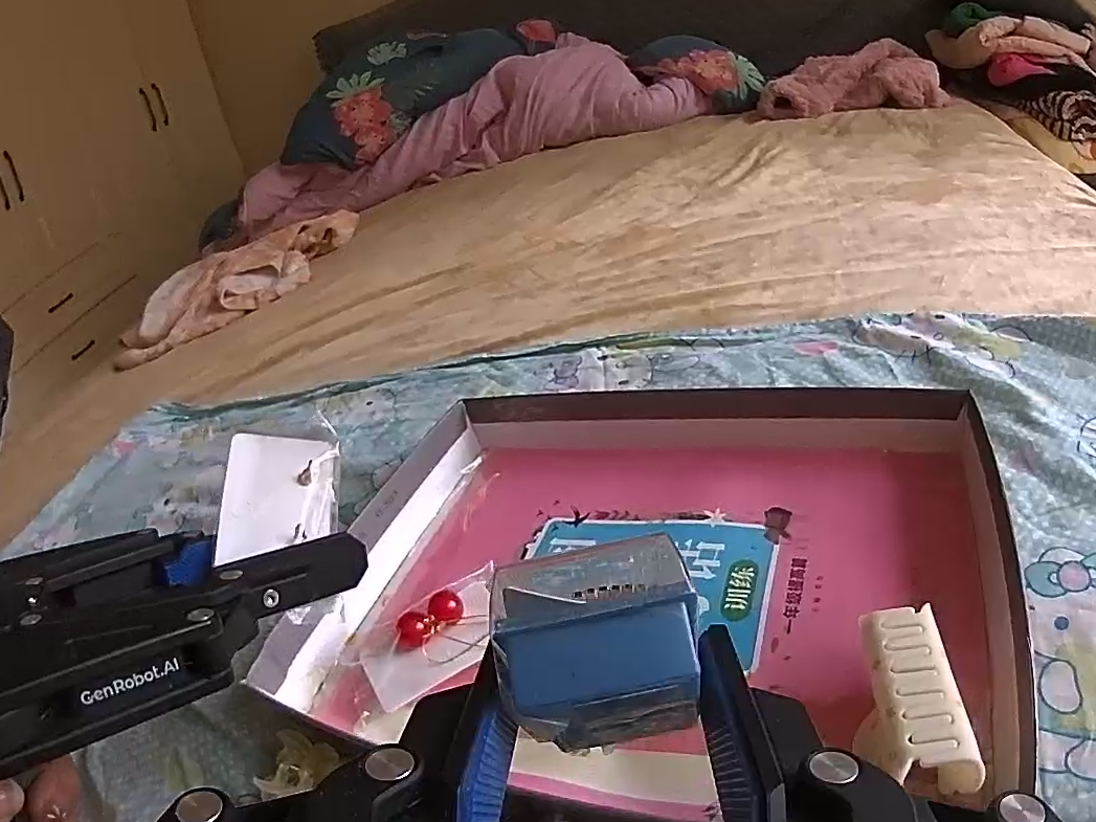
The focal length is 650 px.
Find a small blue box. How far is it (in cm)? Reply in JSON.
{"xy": [595, 630], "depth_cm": 9.8}
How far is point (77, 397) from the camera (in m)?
0.915
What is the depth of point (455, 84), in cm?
129.2
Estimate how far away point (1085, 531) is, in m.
0.244
